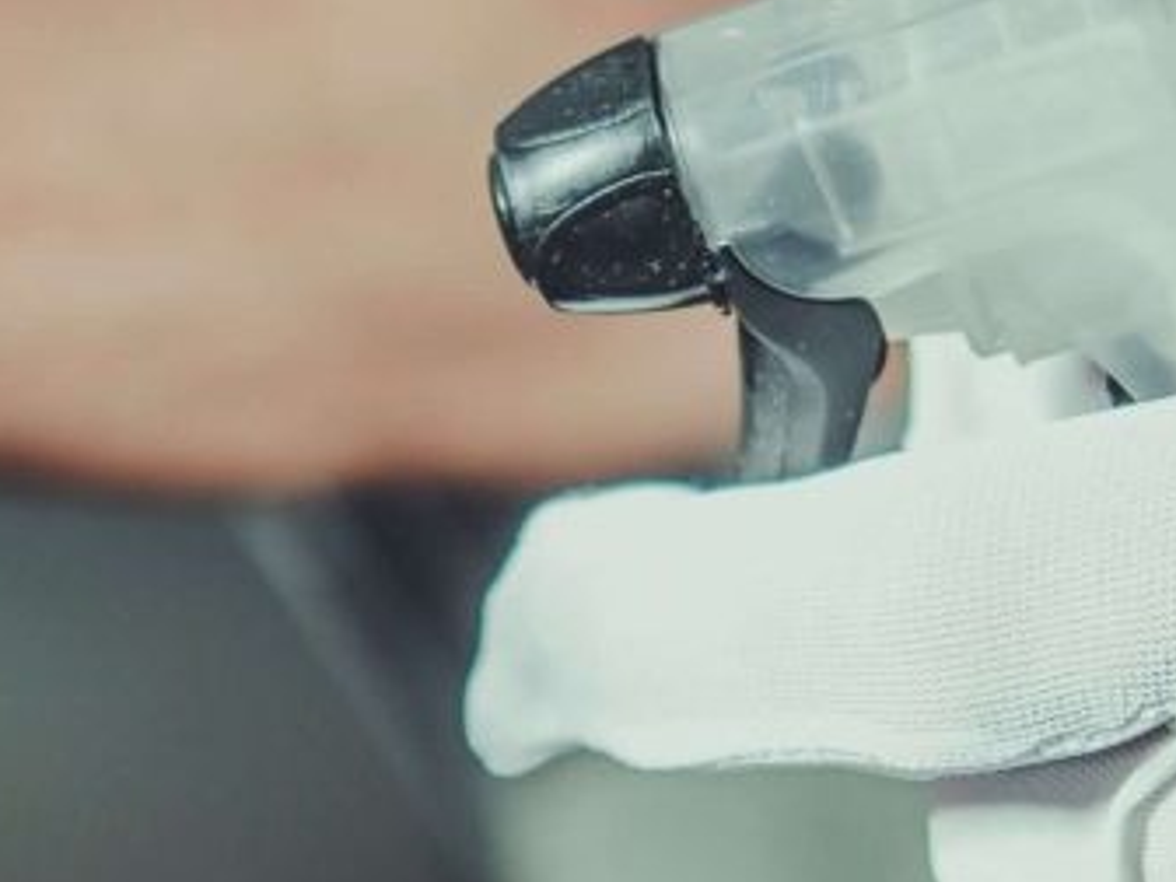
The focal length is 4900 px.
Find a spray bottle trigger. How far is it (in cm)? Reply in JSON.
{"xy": [799, 376], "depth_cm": 54.1}
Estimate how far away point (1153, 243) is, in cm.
53.5
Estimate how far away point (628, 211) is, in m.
0.531
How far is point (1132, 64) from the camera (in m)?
0.526
